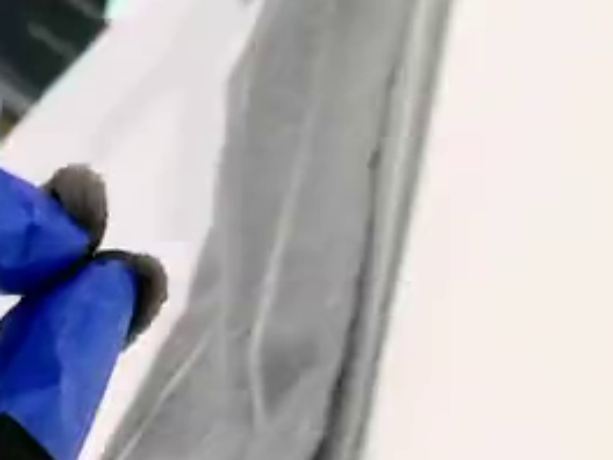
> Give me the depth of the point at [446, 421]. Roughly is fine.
Around 24 cm.
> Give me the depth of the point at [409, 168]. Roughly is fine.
Around 30 cm.
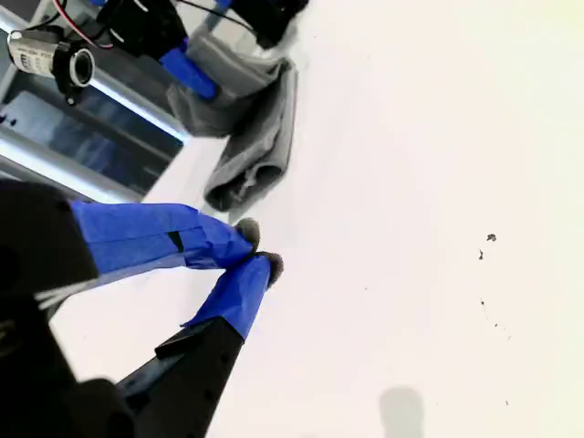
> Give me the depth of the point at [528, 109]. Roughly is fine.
Around 20 cm.
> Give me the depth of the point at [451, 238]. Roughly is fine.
Around 19 cm.
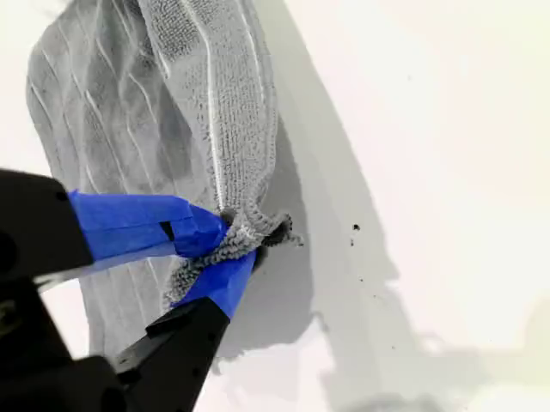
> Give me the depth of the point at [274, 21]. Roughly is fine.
Around 21 cm.
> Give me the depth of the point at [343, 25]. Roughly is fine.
Around 19 cm.
